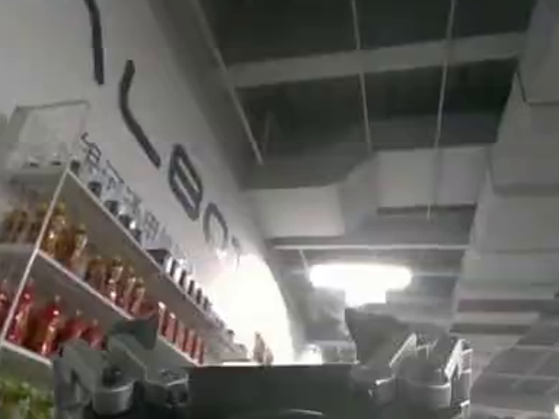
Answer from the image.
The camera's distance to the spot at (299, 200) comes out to 19.1 feet.
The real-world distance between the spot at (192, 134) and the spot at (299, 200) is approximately 6.2 feet.
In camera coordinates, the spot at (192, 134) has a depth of 14.2 feet.
